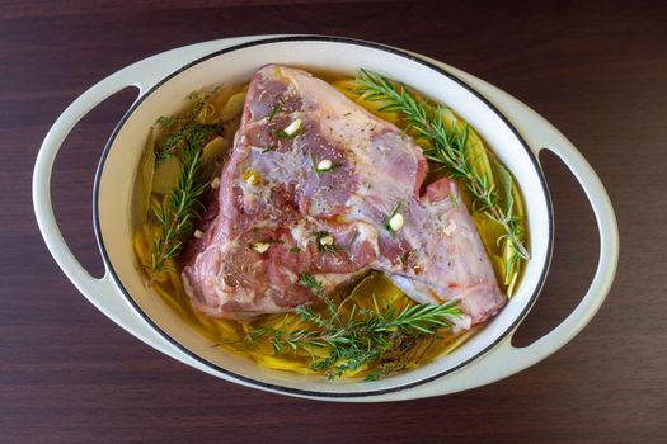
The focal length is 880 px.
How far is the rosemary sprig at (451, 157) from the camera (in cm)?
66.3
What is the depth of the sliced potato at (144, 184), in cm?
66.8
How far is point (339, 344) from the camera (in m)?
0.640
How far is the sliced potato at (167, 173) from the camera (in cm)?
67.2
